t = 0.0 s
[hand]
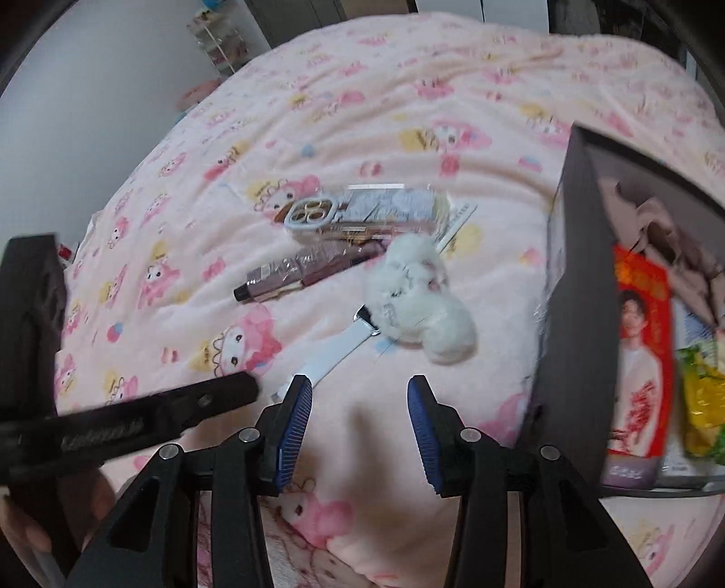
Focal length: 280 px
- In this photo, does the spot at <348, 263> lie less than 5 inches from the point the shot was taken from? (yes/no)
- no
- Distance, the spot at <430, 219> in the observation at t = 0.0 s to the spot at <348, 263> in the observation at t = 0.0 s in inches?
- roughly 3.2 inches
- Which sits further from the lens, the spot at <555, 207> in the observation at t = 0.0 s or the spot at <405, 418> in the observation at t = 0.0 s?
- I think the spot at <555, 207> in the observation at t = 0.0 s.
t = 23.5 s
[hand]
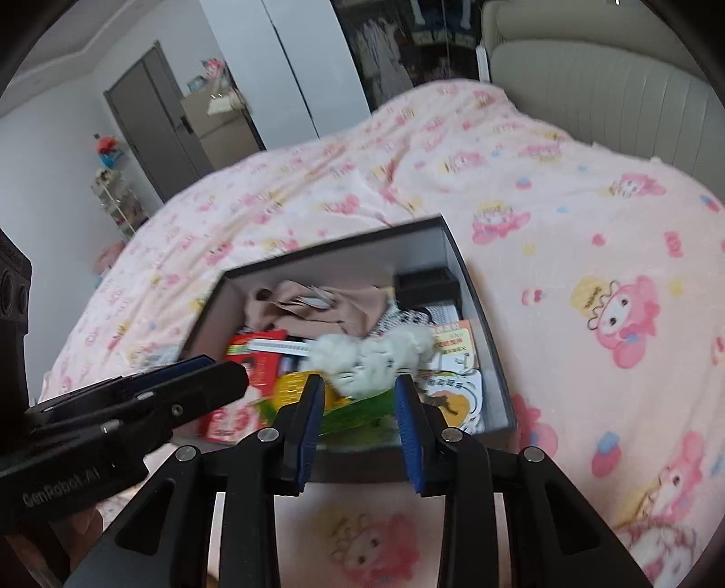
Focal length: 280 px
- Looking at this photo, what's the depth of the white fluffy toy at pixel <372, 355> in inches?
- About 8.5 inches from the camera.
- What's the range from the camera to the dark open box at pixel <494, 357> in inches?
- I'd say 6.4 inches.
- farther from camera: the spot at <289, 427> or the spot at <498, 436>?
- My answer is the spot at <498, 436>.
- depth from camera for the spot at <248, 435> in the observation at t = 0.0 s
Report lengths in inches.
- Maybe 3.0 inches.
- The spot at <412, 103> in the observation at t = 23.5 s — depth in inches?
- 30.1 inches or so.
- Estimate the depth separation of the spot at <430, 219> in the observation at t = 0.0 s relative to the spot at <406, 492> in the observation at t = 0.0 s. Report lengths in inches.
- Roughly 3.5 inches.
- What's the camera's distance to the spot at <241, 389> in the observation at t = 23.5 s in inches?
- Its depth is about 4.5 inches.
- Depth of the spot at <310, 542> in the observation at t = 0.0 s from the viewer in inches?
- It's 5.2 inches away.
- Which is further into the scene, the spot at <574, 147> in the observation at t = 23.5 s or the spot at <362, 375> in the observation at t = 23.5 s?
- The spot at <574, 147> in the observation at t = 23.5 s is the farther one.
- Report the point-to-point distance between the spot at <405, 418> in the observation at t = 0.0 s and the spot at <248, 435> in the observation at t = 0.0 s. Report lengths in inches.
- Around 4.2 inches, point to point.
